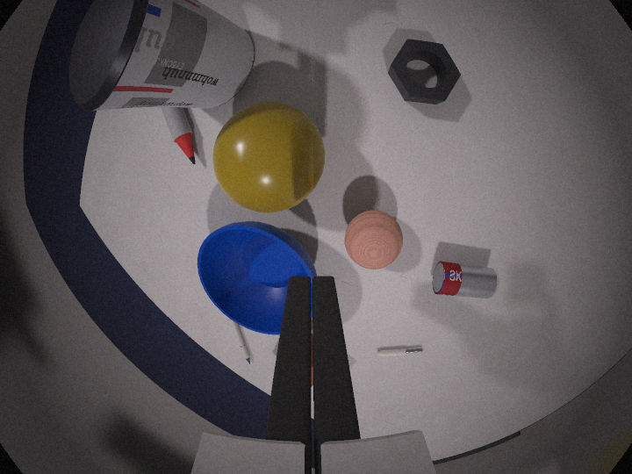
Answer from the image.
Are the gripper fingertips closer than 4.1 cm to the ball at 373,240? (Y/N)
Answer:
N
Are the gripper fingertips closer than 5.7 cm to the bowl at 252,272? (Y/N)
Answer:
N
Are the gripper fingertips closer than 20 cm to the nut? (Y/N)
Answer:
Y
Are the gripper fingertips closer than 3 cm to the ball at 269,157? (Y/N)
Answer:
N
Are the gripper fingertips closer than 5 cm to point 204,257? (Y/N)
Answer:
N
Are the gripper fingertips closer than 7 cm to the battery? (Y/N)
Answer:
N
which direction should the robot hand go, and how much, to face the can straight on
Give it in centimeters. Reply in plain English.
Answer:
The horizontal and vertical correction to target the can is 6.6 cm left and 10.7 cm up.
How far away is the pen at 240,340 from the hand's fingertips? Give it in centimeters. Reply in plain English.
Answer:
The separation between the fingertips and the pen at 240,340 measures 21.2 cm.
